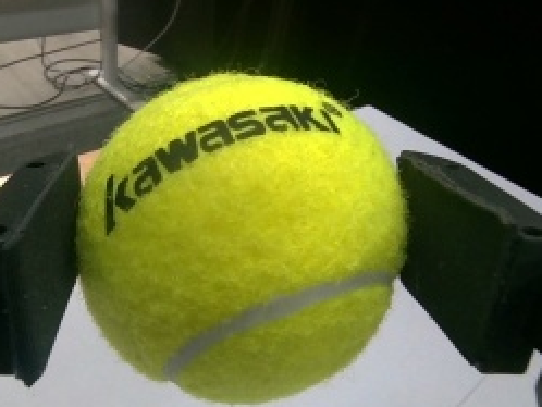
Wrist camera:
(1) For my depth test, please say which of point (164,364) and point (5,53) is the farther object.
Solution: point (5,53)
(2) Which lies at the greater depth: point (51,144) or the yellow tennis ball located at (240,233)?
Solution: point (51,144)
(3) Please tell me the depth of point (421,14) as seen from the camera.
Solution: 131.4 cm
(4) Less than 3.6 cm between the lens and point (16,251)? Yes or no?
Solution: no
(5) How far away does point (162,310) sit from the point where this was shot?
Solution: 6.7 cm
